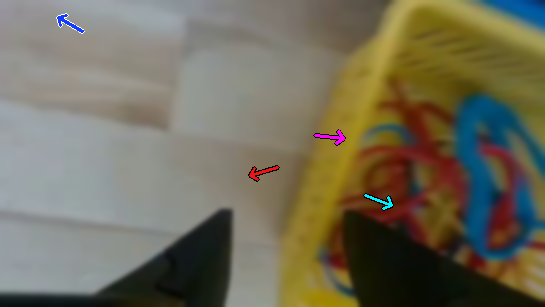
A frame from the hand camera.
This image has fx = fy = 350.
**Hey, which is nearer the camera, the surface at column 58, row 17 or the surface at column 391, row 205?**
surface at column 58, row 17

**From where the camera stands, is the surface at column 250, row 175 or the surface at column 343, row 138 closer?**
surface at column 343, row 138

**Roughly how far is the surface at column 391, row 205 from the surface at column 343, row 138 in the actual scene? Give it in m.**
0.068

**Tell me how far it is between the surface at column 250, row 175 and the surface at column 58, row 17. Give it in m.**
0.093

